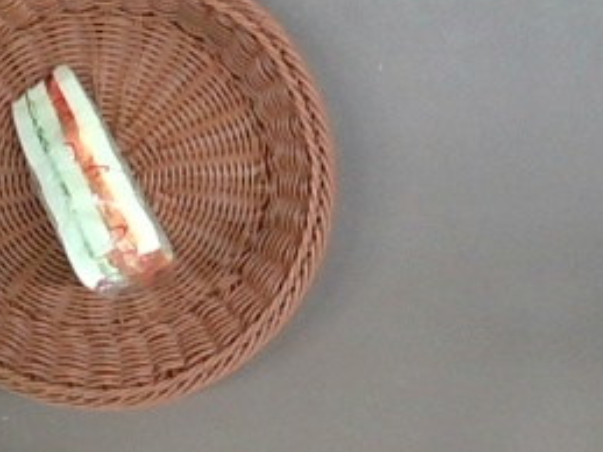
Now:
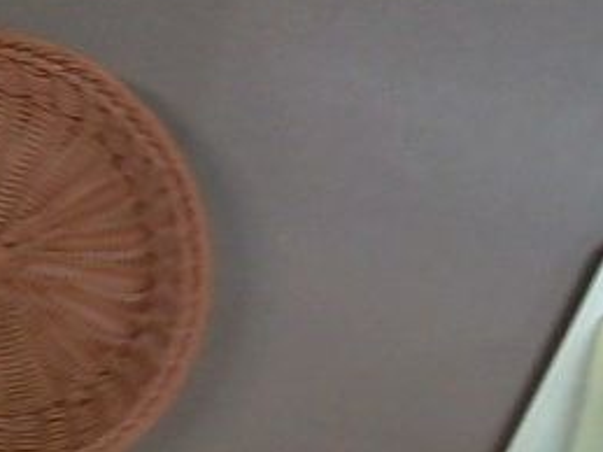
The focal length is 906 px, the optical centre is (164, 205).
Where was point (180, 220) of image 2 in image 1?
[282, 75]
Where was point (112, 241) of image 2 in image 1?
[218, 121]
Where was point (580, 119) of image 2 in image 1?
out of view
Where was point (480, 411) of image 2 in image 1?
out of view
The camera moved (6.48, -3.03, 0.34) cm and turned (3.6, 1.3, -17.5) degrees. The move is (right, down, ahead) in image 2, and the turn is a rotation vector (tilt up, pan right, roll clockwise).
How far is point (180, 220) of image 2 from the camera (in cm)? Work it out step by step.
Same point in image 1: (282, 75)
Lens distortion: small
With the camera's turn undone = (282, 75) rotated by (-3.6, -1.3, 17.5) degrees = (286, 170)
Parallax in x = 286 - 180 = 106 px
Pixels from centre = 286 - 164 = 122 px
Depth = (focal length * move right - pixels from centre * move ahead) / parallax = (906 * 6.48 - 122 * 0.34) / 106 = (5870.88 - 41.48) / 106 = 5829.4 / 106 = 55.0 cm
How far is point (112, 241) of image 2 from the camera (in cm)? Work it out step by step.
Same point in image 1: (218, 121)
Lens distortion: small
With the camera's turn undone = (218, 121) rotated by (-3.6, -1.3, 17.5) degrees = (212, 194)
Parallax in x = 212 - 112 = 100 px
Pixels from centre = 212 - 164 = 48 px
Depth = (focal length * move right - pixels from centre * move ahead) / parallax = (906 * 6.48 - 48 * 0.34) / 100 = (5870.88 - 16.32) / 100 = 5854.56 / 100 = 58.5 cm
